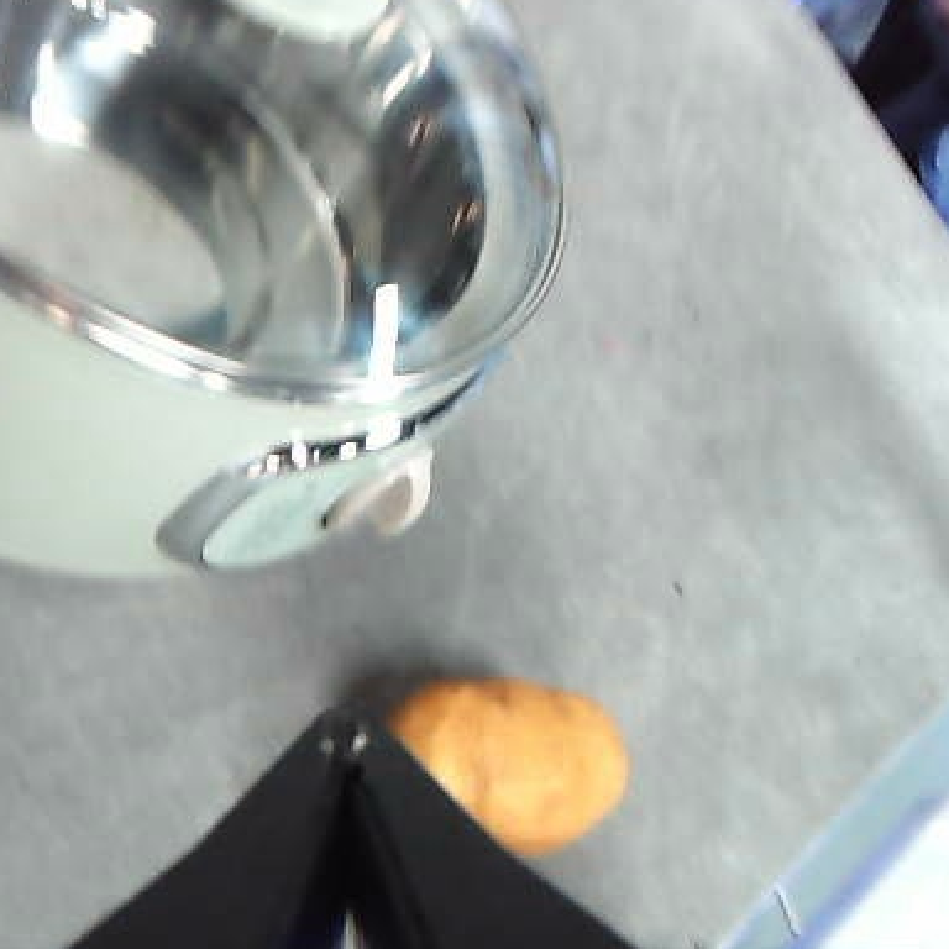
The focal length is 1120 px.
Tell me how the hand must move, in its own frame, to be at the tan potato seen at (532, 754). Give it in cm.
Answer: right by 6.4, then down by 13.7, then forward by 21.6
